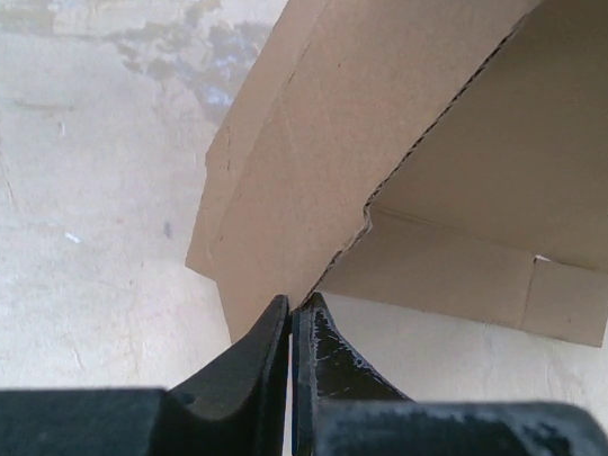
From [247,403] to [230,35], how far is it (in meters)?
0.354

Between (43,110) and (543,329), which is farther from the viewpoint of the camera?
(543,329)

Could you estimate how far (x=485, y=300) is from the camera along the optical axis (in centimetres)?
33.9

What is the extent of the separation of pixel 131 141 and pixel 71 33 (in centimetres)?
9.2

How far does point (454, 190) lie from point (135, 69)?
232 mm

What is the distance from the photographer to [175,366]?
0.278 m

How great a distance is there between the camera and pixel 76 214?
0.292 meters

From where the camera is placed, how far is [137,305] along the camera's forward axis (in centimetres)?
28.3

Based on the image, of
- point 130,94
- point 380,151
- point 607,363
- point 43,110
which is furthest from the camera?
point 607,363

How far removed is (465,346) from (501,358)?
31 millimetres

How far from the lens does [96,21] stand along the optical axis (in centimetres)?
34.5

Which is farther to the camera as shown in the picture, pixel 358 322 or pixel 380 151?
pixel 358 322

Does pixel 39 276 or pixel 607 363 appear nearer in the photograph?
pixel 39 276

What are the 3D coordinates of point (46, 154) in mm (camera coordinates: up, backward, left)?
(45, -299, 156)

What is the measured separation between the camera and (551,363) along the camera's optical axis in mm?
354

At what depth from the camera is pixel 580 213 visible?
29.5cm

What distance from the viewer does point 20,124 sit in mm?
302

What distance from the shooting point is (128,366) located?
271mm

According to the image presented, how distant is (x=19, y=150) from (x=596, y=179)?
340 millimetres

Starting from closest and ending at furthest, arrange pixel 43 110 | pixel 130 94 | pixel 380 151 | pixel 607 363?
1. pixel 380 151
2. pixel 43 110
3. pixel 130 94
4. pixel 607 363

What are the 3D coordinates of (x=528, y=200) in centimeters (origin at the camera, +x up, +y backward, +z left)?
(1.7, -28.9, -13.7)

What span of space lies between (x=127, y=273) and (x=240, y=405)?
0.237m

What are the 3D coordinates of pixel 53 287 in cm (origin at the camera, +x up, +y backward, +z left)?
(-3.3, -27.4, 13.9)
